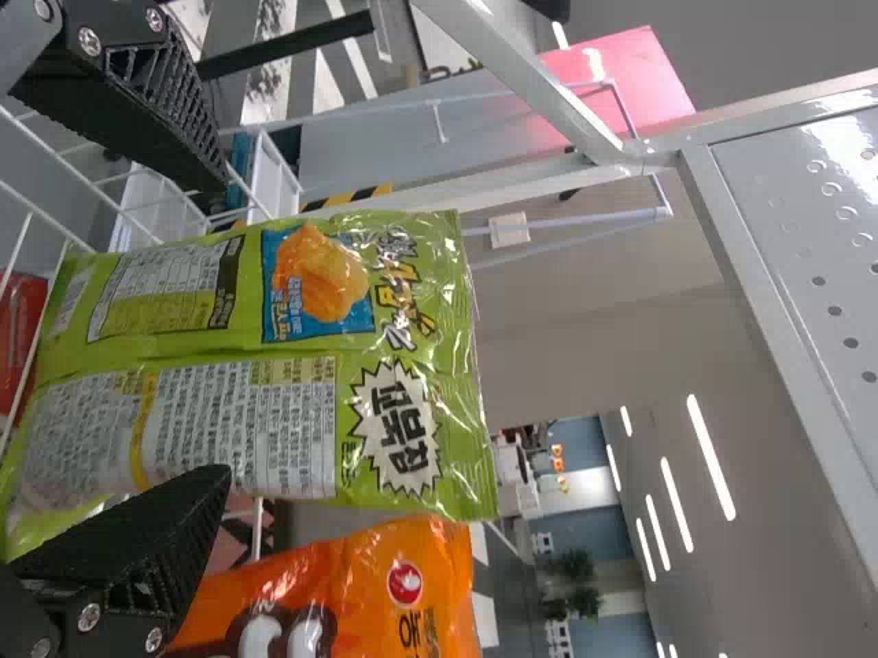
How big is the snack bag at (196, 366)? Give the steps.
Actual span ~ 19.5 cm
Endpoints: (39, 366), (475, 366)
Apparent span = 475 - 39 = 436 px
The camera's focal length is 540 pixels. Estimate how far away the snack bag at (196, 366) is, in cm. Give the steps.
Depth = focal length * actual span / apparent span = 540 * 19.5 / 436 = 24.2 cm
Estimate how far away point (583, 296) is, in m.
1.48
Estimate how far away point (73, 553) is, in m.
0.11
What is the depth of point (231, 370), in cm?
22.1
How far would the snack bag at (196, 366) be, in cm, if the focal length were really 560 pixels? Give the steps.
Depth = focal length * actual span / apparent span = 560 * 19.5 / 436 = 25.0 cm
